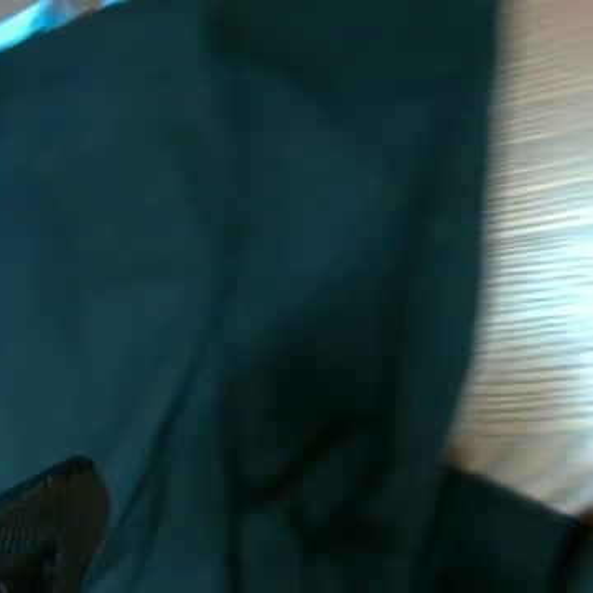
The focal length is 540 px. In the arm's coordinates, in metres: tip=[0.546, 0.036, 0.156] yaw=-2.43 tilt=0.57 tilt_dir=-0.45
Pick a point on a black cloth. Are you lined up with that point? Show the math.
Black cloth: at (229, 142)
Where the gripper would land: (437, 393)
Offset right in the picture ≈ -0.097 m
Offset up in the picture ≈ 0.117 m
Picture right, in the arm's axes = (cos(yaw), sin(yaw)) = (cos(-2.43), sin(-2.43)) = (-0.757, -0.653)
Picture up, in the arm's axes = (-sin(yaw), cos(yaw)) = (0.653, -0.757)
Move = offset right × picture right + offset up × picture up = -0.097 × (-0.757, -0.653) + 0.117 × (0.653, -0.757) = (0.150, -0.025) m
New position = tip + move = (0.546, 0.036) + (0.150, -0.025) = (0.696, 0.011) m
Distance to move = √(0.150² + (-0.025)²) = 0.152 m
Lined up (within 0.02 m)? 0.152 ≥ 0.02, so no
